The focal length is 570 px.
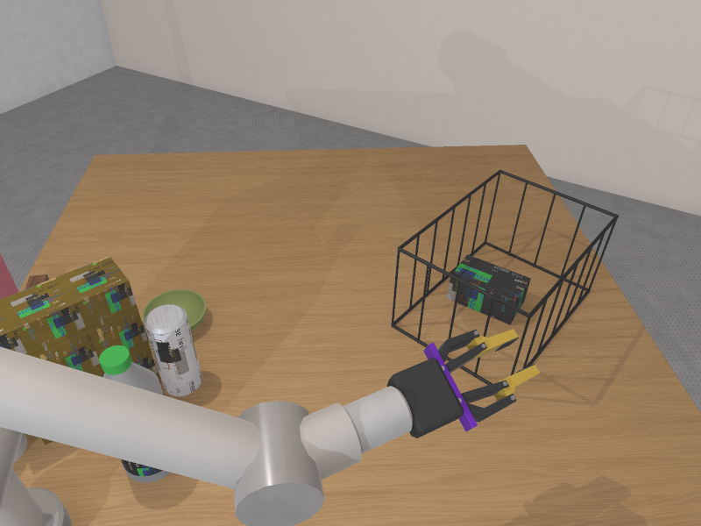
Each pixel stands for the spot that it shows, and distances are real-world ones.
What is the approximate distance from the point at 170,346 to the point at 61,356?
4.89 inches

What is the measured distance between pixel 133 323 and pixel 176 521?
243 millimetres

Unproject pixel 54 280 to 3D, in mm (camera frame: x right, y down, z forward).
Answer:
(-356, 21, 681)

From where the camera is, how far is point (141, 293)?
37.52 inches

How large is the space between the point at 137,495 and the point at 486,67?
246.5 centimetres

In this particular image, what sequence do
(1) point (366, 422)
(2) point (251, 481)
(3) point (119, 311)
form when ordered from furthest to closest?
(3) point (119, 311) > (1) point (366, 422) > (2) point (251, 481)

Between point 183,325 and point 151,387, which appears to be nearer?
point 151,387

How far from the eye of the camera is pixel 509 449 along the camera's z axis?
73.4cm

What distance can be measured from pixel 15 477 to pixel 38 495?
8.8cm

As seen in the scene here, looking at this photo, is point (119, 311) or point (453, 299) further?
point (453, 299)

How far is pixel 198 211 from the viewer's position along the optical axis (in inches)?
44.90

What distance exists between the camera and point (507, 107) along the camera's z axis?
270.1 cm

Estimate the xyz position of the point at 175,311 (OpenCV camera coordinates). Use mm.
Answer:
(-226, 63, 731)

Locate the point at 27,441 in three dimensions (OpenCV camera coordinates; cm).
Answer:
(-41.9, 23.1, 73.4)

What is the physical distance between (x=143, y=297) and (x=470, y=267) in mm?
546

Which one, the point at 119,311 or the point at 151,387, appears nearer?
the point at 151,387

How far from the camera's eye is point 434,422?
52.2 centimetres

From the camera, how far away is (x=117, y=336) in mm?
715

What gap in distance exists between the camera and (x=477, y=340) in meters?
0.57

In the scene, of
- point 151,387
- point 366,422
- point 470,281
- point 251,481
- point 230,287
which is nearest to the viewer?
point 251,481

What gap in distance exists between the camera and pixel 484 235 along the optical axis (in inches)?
42.96

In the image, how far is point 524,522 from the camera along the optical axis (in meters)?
0.66

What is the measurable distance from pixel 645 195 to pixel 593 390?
2.14 m
